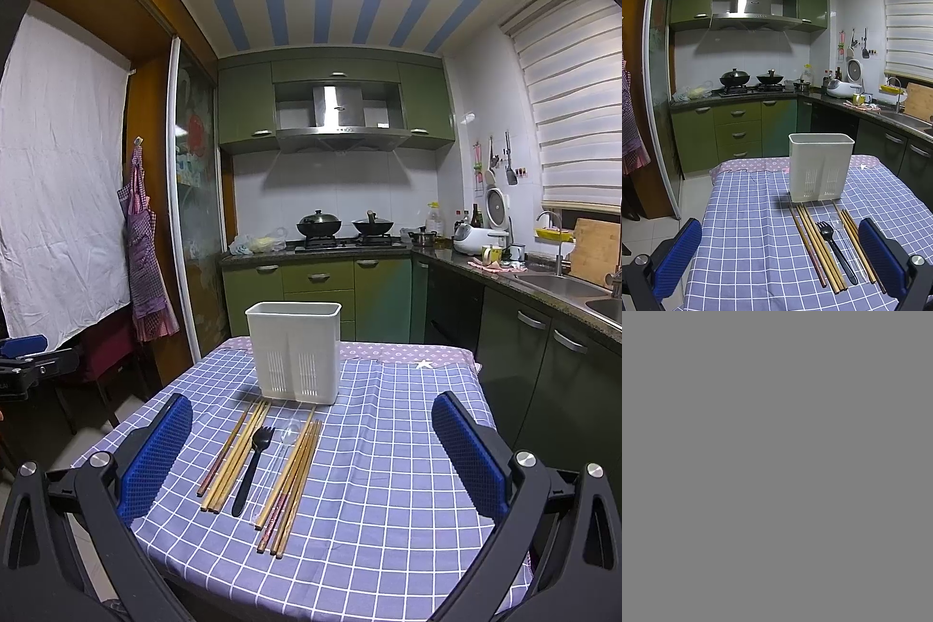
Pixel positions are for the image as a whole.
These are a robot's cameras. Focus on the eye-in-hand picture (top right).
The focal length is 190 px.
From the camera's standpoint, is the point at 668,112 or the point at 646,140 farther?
the point at 668,112

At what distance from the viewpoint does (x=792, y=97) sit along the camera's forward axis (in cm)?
192.0

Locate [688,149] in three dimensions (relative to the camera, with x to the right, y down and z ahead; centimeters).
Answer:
(-87.8, -7.2, 174.1)

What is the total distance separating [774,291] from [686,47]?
234.7 centimetres

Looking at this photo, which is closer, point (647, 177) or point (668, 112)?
point (647, 177)

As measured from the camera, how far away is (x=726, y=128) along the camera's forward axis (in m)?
1.801

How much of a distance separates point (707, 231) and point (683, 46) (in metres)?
2.184

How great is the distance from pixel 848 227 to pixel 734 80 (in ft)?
5.913

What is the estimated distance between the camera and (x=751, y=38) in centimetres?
198.6

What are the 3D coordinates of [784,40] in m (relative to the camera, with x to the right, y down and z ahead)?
(0.082, -1.504, 2.133)

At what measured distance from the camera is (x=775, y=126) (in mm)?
1999

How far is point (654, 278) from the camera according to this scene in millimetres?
56

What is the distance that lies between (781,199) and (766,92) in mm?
1654

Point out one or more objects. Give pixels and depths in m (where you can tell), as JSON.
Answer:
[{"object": "apron", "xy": [623, 111], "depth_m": 0.835}, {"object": "white slotted utensil holder", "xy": [820, 167], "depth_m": 0.421}, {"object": "clear plastic spoon", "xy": [846, 243]}, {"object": "table", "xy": [751, 212], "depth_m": 0.428}]

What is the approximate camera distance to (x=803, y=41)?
2234 mm

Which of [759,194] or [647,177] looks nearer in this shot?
[759,194]

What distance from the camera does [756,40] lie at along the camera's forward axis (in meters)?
2.014

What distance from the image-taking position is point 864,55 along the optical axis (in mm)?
1606
